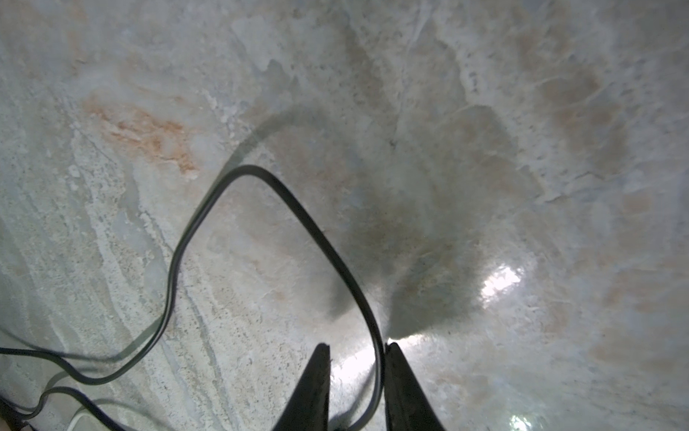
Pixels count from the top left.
- How far does the camera sit from point (543, 340)?
- about 9.2cm
- Estimate the extra distance from the camera to point (156, 310) compared with point (170, 190).
- about 2.3cm
- Point (156, 310) to point (469, 231), how far?
- about 15.8cm
- Point (488, 47) and point (543, 340): distance?
- about 9.8cm
- What is the depth value of point (469, 231)?
- about 8.8cm
- What's the z-distance of point (242, 72) from the camera?
- about 9.1cm
- Check whether the distance from the camera to point (488, 47) exceeds 10cm. (yes/no)
- no
- Distance of point (259, 73) from the lens?
- about 9.0cm
